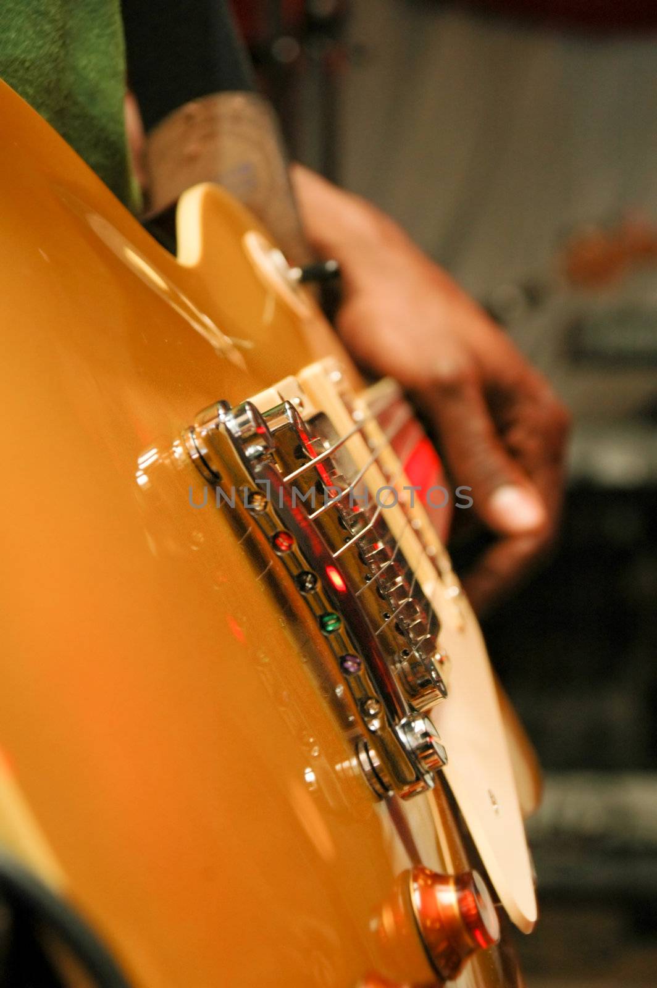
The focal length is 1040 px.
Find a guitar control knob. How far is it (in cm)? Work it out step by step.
Location: (452, 917)
Opposite edges: (436, 872), (464, 962)
Size in the image = √((464 − 436)² + (962 − 872)²) = 94 px
Real size ≈ 2.1 cm
Depth = focal length × real size / size in the image = 1040 × 2.1 / 94 = 23.2 cm
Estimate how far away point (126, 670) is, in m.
0.207
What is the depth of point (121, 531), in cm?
21.6
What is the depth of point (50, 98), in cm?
28.0
